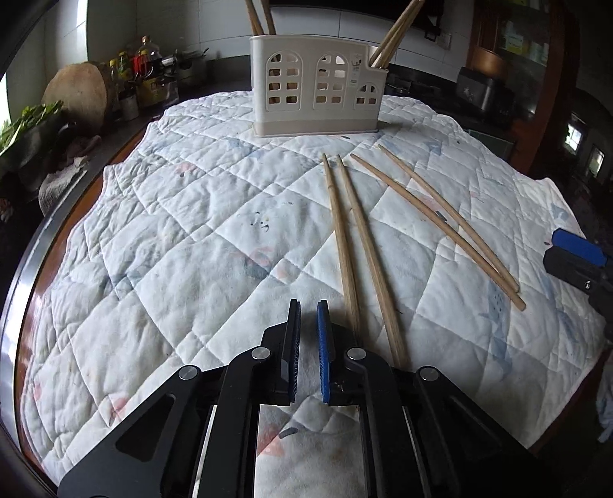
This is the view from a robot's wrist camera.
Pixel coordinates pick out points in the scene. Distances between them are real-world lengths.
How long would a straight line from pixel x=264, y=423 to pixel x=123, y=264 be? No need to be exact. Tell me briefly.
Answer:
roughly 16 cm
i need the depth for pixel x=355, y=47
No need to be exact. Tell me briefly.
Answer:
22 cm or so.
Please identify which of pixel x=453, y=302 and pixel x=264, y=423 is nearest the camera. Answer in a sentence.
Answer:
I'd say pixel x=264, y=423.
